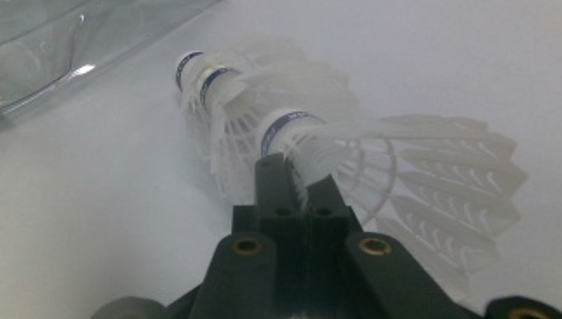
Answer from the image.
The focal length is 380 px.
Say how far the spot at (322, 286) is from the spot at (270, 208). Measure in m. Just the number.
0.020
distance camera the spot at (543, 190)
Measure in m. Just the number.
0.152
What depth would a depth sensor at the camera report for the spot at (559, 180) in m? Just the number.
0.155
